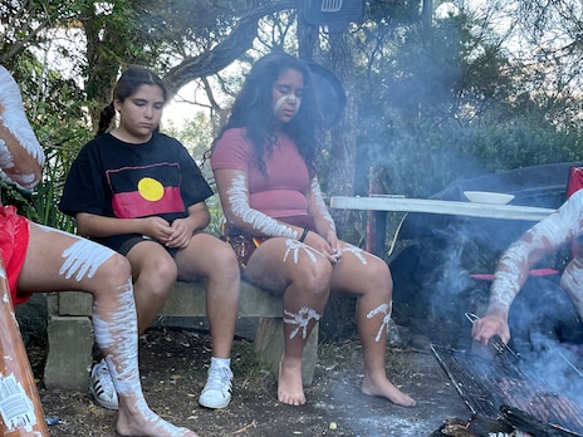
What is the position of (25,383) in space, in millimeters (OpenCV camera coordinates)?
(-720, 450, 2025)

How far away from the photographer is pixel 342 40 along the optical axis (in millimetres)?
5752

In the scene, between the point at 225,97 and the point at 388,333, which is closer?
the point at 388,333

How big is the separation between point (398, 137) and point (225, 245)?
490cm

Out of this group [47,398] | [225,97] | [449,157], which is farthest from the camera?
[225,97]

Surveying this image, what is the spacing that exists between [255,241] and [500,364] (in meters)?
1.24

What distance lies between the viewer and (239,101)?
3.62 meters

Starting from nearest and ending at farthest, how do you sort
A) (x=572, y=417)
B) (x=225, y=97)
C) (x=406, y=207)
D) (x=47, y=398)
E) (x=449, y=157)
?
(x=572, y=417) < (x=47, y=398) < (x=406, y=207) < (x=449, y=157) < (x=225, y=97)

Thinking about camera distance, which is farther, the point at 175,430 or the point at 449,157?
the point at 449,157

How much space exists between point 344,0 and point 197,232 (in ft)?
7.76

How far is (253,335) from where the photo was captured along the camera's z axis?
436 centimetres

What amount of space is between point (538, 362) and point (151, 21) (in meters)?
4.40

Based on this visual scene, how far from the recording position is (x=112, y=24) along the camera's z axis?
13.9 feet

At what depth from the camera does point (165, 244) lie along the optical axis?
325 cm

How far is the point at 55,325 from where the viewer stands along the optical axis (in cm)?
327

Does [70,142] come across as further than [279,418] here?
Yes

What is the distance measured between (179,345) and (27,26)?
72.9 inches

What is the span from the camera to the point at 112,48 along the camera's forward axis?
485 cm

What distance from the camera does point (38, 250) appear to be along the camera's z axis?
280 cm

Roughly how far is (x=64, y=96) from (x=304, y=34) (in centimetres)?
185

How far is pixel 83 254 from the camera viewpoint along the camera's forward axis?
2.80 m

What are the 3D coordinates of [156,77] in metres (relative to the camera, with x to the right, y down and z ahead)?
(-0.60, -0.63, 3.39)

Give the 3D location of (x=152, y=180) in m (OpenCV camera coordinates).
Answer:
(-0.62, -0.17, 3.36)
